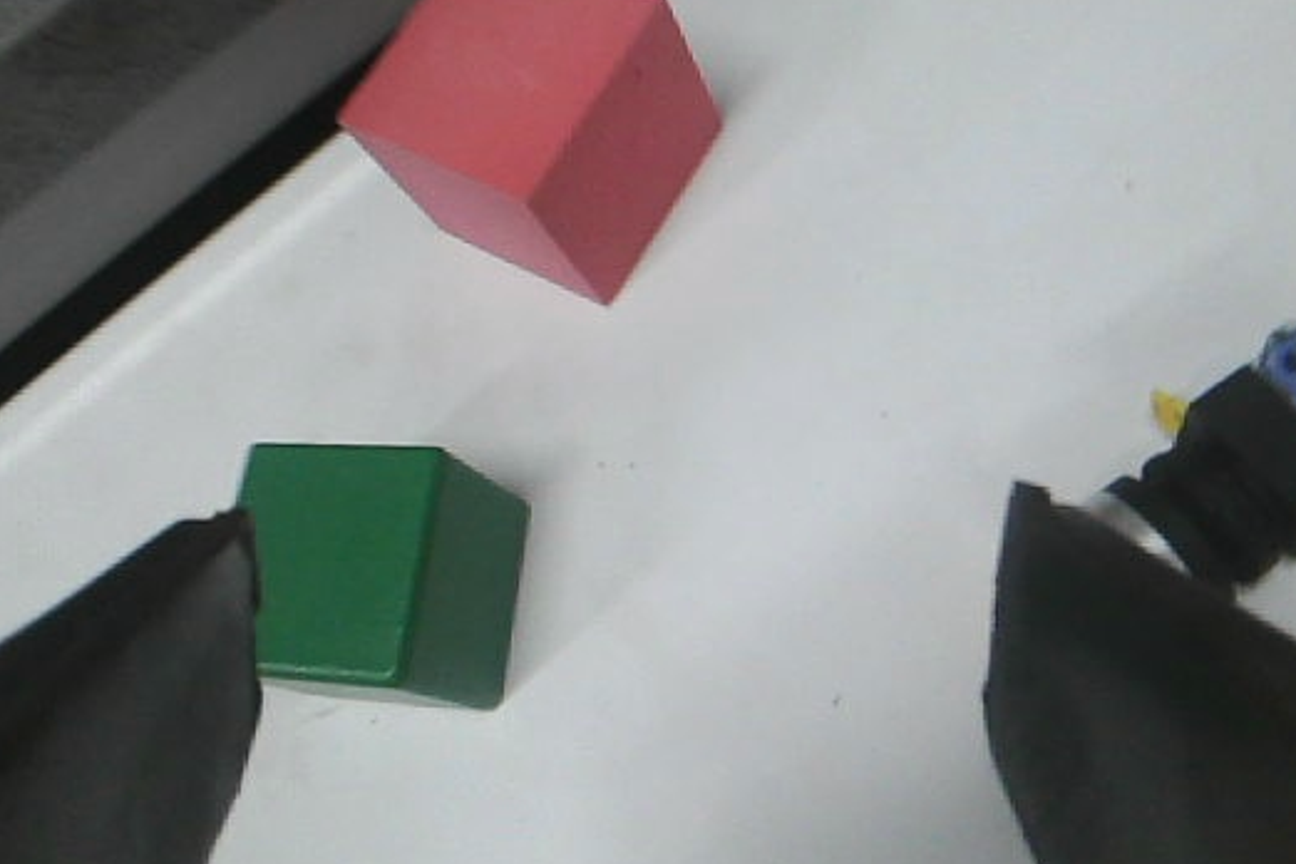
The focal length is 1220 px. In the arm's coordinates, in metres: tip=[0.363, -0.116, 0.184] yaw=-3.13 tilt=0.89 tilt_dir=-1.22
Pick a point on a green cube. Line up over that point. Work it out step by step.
Green cube: pixel (378, 574)
Spot straight below the gripper: (874, 804)
Gap right in the picture ≈ -0.086 m
Gap up in the picture ≈ 0.038 m
Picture right, in the arm's axes = (cos(yaw), sin(yaw)) = (cos(-3.13), sin(-3.13)) = (-1.000, -0.012)
Picture up, in the arm's axes = (-sin(yaw), cos(yaw)) = (0.012, -1.000)
Move = gap right · picture right + gap up · picture up = -0.086 · (-1.000, -0.012) + 0.038 · (0.012, -1.000) = (0.086, -0.037) m
New position = tip + move = (0.363, -0.116) + (0.086, -0.037) = (0.449, -0.153) m
Length of the move = √(0.086² + (-0.037)²) = 0.094 m
Lined up already (within 0.02 m)? 0.094 ≥ 0.02, so no
